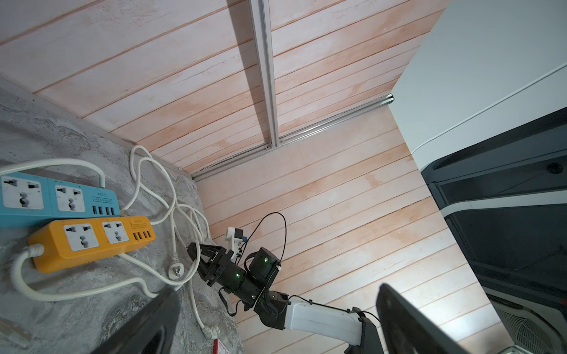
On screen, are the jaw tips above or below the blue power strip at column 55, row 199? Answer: Below.
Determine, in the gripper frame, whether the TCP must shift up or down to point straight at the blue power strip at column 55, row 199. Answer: Down.
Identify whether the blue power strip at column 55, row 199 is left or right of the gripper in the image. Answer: Left.
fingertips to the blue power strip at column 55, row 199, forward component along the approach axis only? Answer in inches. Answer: Roughly 5.9 inches.
